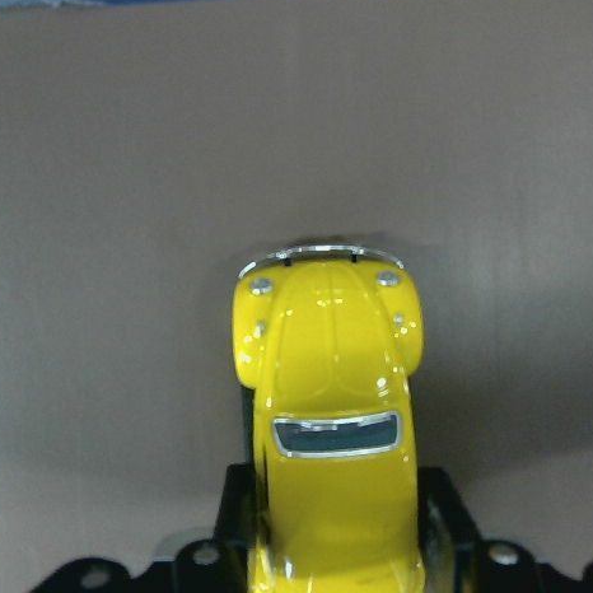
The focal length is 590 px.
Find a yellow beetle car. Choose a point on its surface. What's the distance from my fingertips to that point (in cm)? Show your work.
Where the fingertips would meet: pixel (335, 500), depth ~ 16.0 cm
Yellow beetle car: pixel (327, 316), depth ~ 13.6 cm
Ahead = object depth - fingertip depth = 13.6 - 16.0 = -2.4 cm
Right of the fingertips ~ -0.4 cm
Down from the fingertips ~ -5.2 cm
Total distance = sqrt(ahead**2 + right**2 + down**2) = sqrt((-2.4)**2 + (-0.4)**2 + (-5.2)**2) = 5.7 cm
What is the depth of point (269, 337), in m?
0.136
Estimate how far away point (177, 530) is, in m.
0.172
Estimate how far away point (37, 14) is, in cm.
15.3
